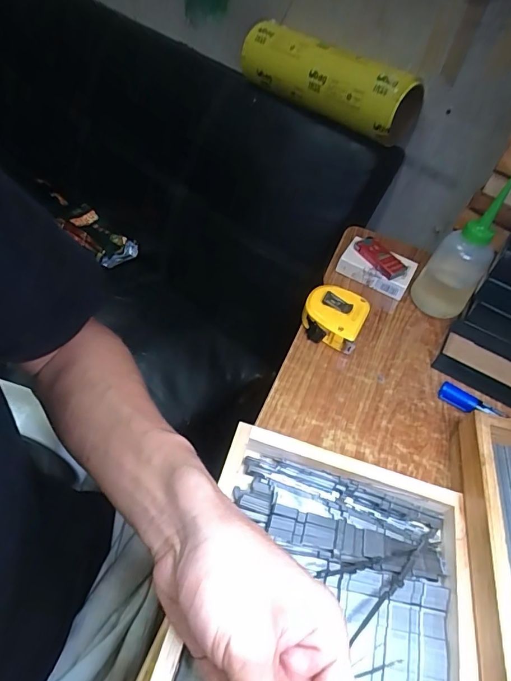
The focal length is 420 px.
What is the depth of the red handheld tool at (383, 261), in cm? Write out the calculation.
Edges: (360, 238), (402, 275)
Real size across the line of sight ≈ 6.9 cm
Apparent size = √((402 − 360)² + (275 − 238)²) = 56 px
Depth = focal length × real size ÷ apparent size = 420 × 6.9 ÷ 56 = 51.8 cm
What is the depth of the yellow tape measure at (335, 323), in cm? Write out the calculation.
Edges: (303, 306), (362, 327)
Real size across the line of sight ≈ 6.9 cm
Apparent size = √((362 − 303)² + (327 − 306)²) = 63 px
Depth = focal length × real size ÷ apparent size = 420 × 6.9 ÷ 63 = 46.0 cm
